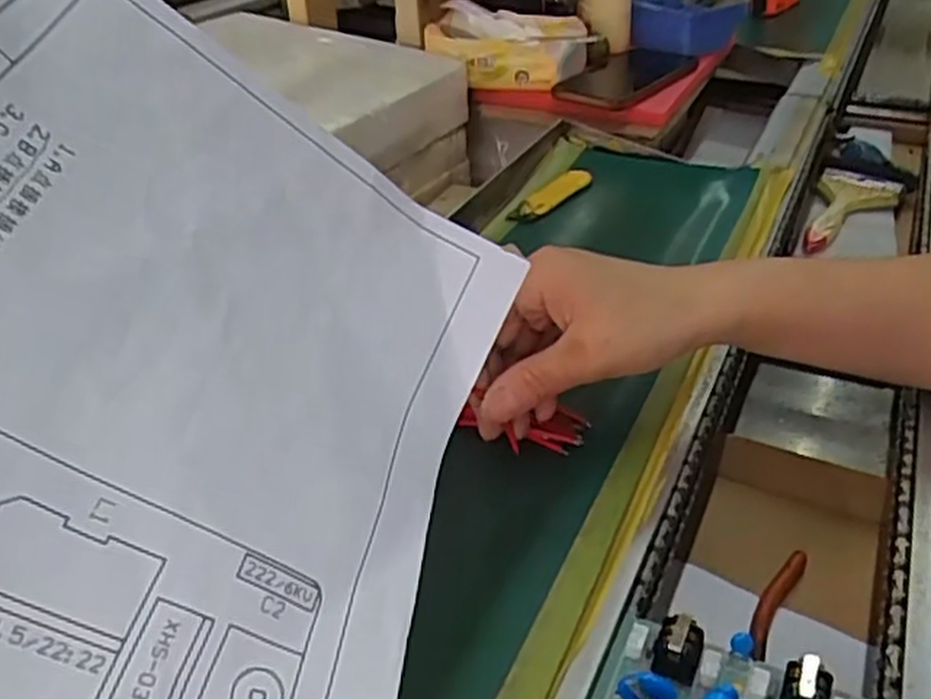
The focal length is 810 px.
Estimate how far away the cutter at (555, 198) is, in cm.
62.1
